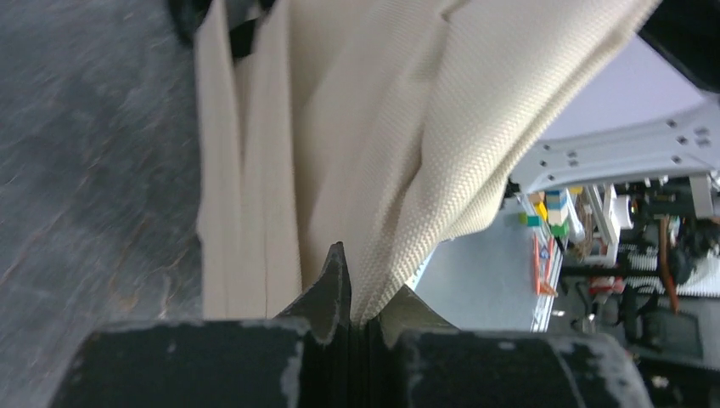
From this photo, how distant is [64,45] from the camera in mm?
261

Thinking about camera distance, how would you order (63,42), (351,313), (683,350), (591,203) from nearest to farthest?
(351,313)
(63,42)
(591,203)
(683,350)

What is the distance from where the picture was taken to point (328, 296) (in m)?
0.091

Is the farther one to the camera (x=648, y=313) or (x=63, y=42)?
(x=648, y=313)

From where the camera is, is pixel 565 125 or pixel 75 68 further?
pixel 565 125

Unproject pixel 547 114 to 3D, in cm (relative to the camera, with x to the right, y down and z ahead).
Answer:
(5.1, -2.6, 10.4)

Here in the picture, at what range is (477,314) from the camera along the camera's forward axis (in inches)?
25.06

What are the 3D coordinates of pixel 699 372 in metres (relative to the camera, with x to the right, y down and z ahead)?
(2.994, 1.505, 3.277)

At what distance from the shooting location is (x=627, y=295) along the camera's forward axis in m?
3.580

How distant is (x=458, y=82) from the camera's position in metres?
0.102

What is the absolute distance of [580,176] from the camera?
1.289 feet

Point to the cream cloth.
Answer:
(374, 127)

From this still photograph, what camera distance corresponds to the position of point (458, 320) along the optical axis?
1.946ft

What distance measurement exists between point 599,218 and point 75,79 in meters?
1.436

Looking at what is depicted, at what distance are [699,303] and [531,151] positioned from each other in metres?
4.158

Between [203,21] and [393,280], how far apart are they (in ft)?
1.039

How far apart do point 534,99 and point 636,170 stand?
13.95 inches

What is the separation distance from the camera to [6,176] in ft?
0.765
